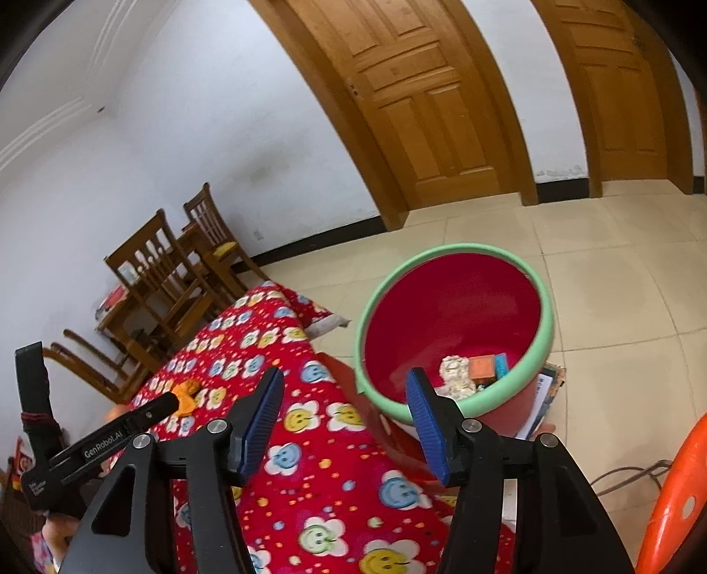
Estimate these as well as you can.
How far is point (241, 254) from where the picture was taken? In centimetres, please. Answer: 185.3
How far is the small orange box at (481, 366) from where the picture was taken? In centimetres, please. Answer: 42.6
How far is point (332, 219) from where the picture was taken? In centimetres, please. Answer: 187.4
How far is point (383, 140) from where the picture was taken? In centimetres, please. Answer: 151.8
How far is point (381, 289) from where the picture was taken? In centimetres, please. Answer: 38.4
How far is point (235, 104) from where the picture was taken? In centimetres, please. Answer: 138.0
